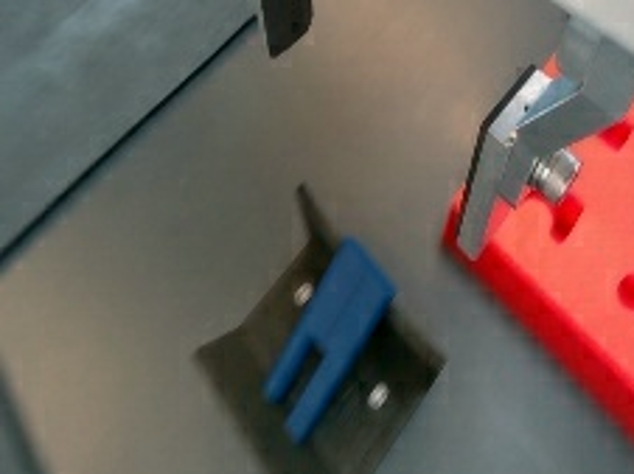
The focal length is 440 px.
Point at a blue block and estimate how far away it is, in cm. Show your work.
Pixel: (352, 295)
Edges: (298, 326), (354, 357)
Apparent size = √((354 − 298)² + (357 − 326)²) = 64 px
True size ≈ 4.0 cm
Distance from the camera = focal length × true size ÷ apparent size = 440 × 4.0 ÷ 64 = 27.5 cm
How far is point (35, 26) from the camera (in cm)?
33.9
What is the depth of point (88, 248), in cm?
35.0
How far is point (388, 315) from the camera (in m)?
0.265
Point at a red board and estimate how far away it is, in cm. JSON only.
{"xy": [618, 281], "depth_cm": 27.4}
